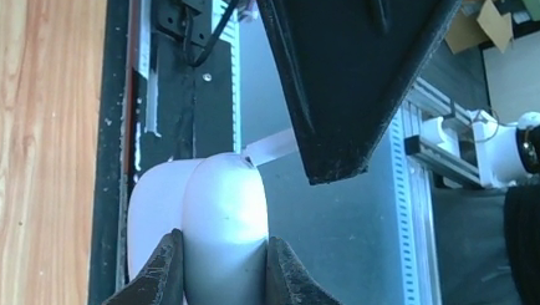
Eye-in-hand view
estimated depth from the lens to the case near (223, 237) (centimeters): 13.5
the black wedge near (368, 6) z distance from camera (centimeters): 11.3
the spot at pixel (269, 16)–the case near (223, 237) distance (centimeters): 5.5
